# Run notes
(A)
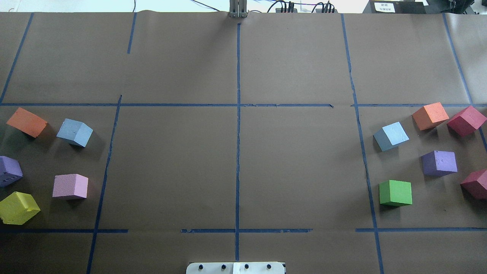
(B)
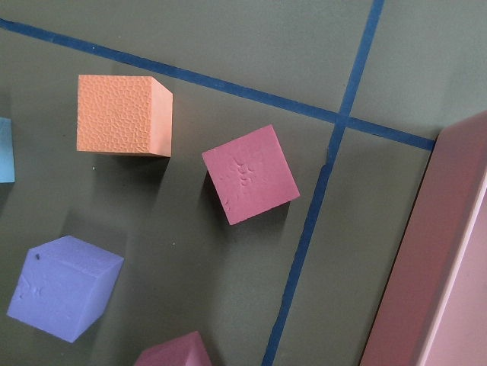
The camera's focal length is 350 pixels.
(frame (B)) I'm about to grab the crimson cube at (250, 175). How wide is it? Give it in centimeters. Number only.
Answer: 5.9
